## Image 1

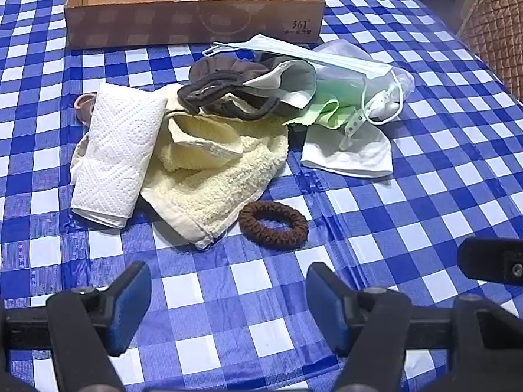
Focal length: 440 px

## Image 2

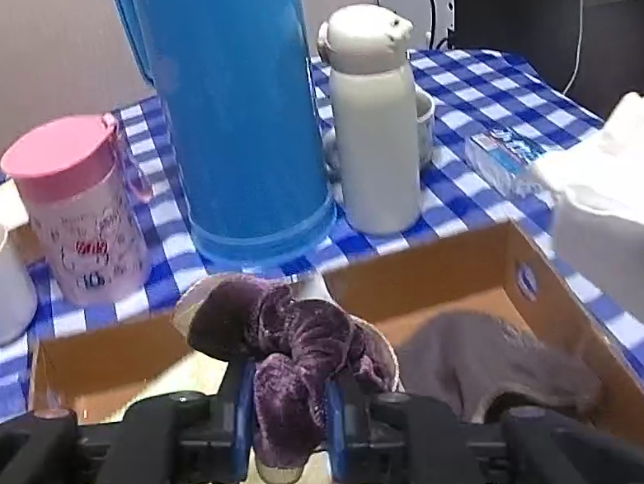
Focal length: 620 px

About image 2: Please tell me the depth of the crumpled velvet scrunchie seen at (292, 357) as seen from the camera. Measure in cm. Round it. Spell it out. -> fifteen centimetres
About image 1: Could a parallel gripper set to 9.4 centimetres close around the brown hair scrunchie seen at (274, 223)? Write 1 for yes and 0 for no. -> 1
